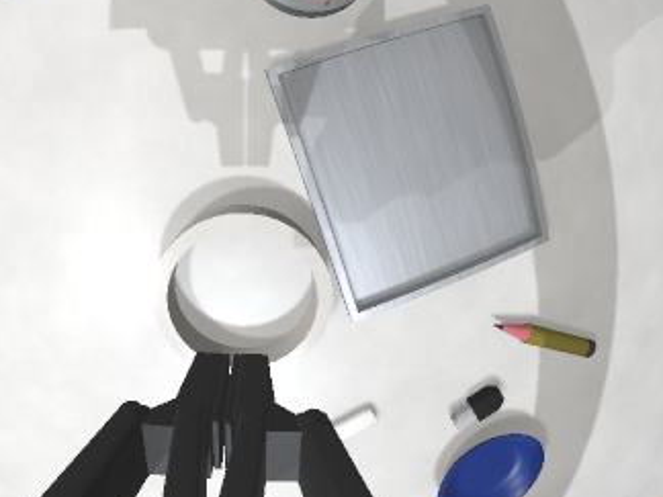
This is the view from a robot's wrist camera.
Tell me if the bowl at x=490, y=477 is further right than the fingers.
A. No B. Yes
B. Yes
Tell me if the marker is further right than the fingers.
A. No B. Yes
B. Yes
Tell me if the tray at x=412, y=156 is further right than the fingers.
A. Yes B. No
A. Yes
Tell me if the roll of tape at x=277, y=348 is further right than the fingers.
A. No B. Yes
B. Yes
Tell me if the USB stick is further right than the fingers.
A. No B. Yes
B. Yes
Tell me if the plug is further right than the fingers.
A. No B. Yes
B. Yes
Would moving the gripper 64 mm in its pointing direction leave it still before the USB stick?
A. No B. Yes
B. Yes
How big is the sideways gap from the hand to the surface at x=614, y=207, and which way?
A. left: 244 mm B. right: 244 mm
B. right: 244 mm
